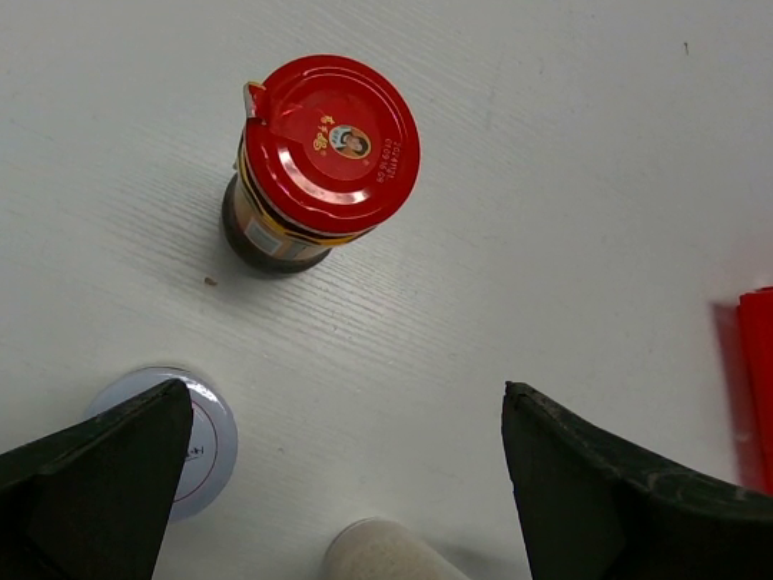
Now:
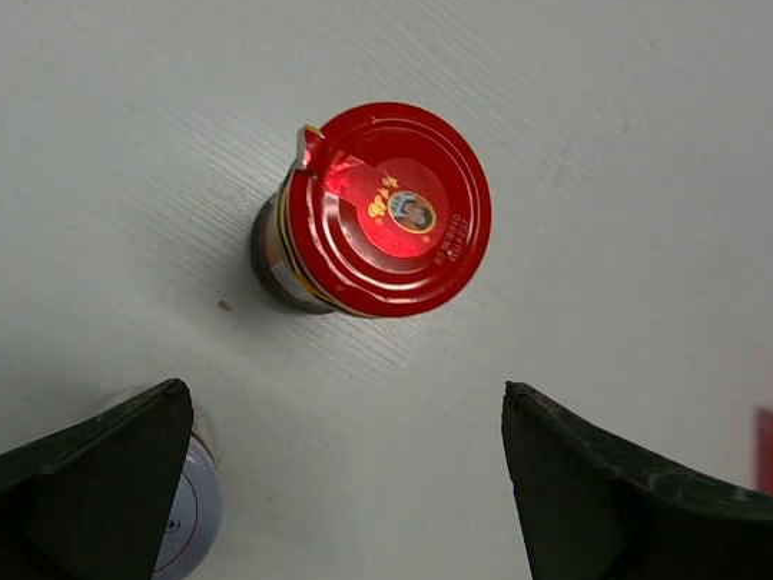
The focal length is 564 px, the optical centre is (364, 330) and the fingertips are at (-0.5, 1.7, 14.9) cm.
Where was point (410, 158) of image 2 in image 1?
[340, 97]
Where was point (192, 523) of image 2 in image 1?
[213, 454]
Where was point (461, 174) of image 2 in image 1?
[385, 104]
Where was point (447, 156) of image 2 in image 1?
[371, 92]
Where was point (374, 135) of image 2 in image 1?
[306, 83]
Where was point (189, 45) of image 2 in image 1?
[138, 55]
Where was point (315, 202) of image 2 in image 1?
[269, 146]
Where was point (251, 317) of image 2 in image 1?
[235, 288]
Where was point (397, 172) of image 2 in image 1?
[331, 110]
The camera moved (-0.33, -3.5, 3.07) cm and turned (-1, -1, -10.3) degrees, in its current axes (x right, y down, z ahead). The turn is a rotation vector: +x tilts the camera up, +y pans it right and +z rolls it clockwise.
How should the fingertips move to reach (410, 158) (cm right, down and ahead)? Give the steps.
In image 1: (340, 97)
Lens distortion: small
With the camera's turn undone = (340, 97) rotated by (1, 1, 10.3) degrees = (393, 86)
Shift in y = 86 − 158 = -72 px
Pixels from centre = 86 − 330 = -244 px
Depth = (focal length × move down − pixels from centre × move ahead) / shift = (564 × (-3.5) − (-244) × 3.07) / (-72) = (-1974 − (-749.08)) / (-72) = -1224.92 / (-72) = 17.0 cm
Right of the camera = (x − centre x) × depth / focal length = (410 − 364) × 17.0 / 564 = 1.4 cm
Down from the camera = (y − centre y) × depth / focal length = (158 − 330) × 17.0 / 564 = -5.2 cm
From the fingertips = (right, down, depth) − fingertips = (1.4, -5.2, 17.0) − (-0.5, 1.7, 14.9) = (1.9, -6.9, 2.1) cm
Between the fingers? no
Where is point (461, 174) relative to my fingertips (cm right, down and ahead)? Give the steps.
In image 1: (385, 104)
Lens distortion: small
With the camera's turn undone = (385, 104) rotated by (1, 1, 10.3) degrees = (436, 101)
Shift in y = 101 − 174 = -73 px
Pixels from centre = 101 − 330 = -229 px
Depth = (focal length × move down − pixels from centre × move ahead) / shift = (564 × (-3.5) − (-229) × 3.07) / (-73) = (-1974 − (-703.03)) / (-73) = -1270.97 / (-73) = 17.4 cm
Right of the camera = (x − centre x) × depth / focal length = (461 − 364) × 17.4 / 564 = 3.0 cm
Down from the camera = (y − centre y) × depth / focal length = (174 − 330) × 17.4 / 564 = -4.8 cm
From the fingertips = (right, down, depth) − fingertips = (3.0, -4.8, 17.4) − (-0.5, 1.7, 14.9) = (3.5, -6.5, 2.5) cm
Between the fingers? no
